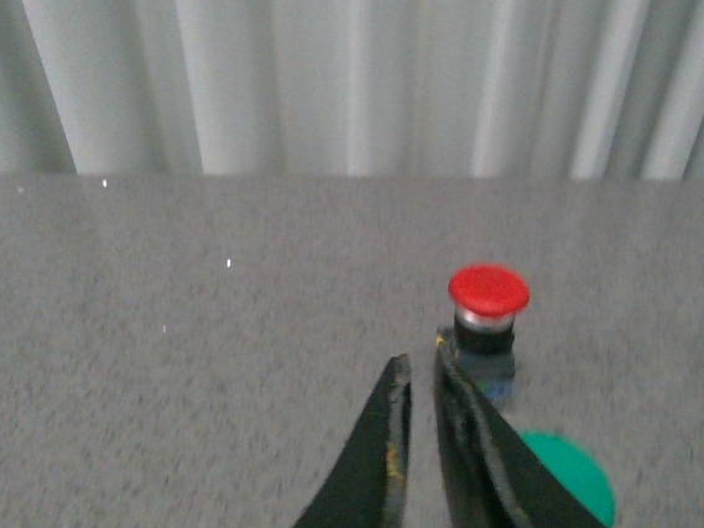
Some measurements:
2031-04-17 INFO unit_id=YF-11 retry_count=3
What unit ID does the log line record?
The log line records the unit ID YF-11.
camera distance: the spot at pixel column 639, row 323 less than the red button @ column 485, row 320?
no
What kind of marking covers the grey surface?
Small light speckles
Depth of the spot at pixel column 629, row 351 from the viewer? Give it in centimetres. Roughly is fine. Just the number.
31
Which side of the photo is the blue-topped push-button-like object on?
Its top is red, and it's on the right.
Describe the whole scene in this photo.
A speckled grey surface stretches back to a pale, ridged curtain-like backdrop. A push-button-like object with a red round top stands on the right, and a round green object sits nearer the camera. Two dark gripper fingers reach in from the bottom edge.
